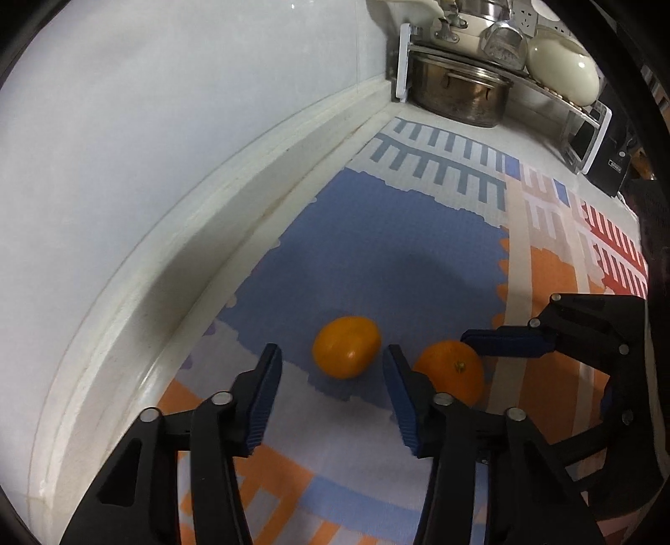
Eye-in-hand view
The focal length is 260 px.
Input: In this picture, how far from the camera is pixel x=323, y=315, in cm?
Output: 16.3 cm
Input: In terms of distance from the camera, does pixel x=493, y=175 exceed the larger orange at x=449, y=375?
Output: Yes
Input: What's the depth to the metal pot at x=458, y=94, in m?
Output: 0.300 m
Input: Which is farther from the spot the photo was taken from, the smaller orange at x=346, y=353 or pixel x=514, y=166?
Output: Pixel x=514, y=166
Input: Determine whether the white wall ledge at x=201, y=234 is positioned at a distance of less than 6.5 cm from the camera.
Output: No
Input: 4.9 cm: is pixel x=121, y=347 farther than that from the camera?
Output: Yes
